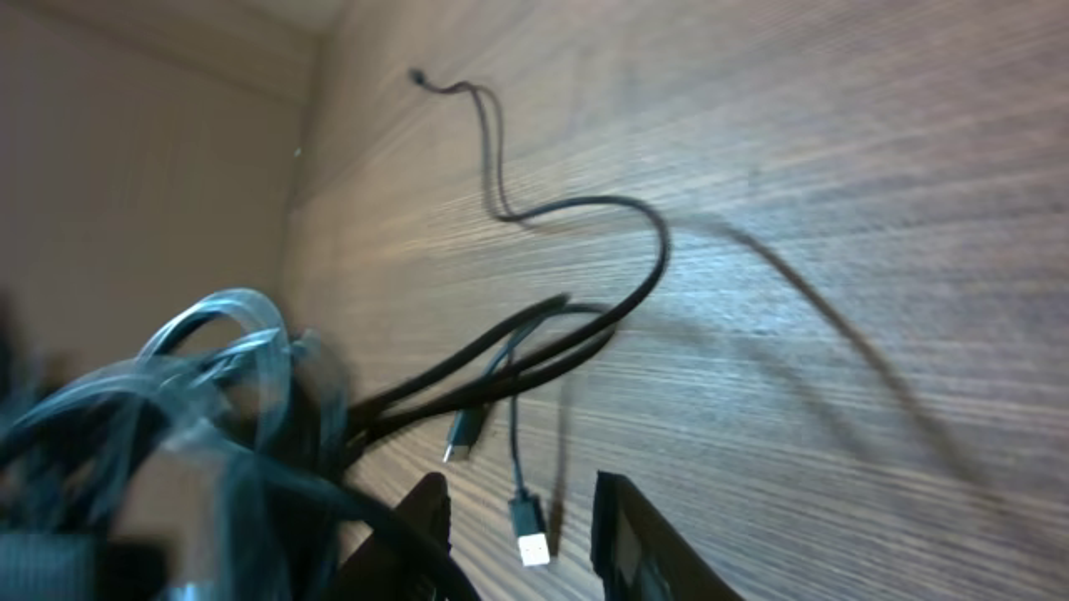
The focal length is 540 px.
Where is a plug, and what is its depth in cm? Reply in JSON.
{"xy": [525, 508], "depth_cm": 24.8}
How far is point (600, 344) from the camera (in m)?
0.234
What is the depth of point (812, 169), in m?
0.170
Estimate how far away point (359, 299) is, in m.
0.482
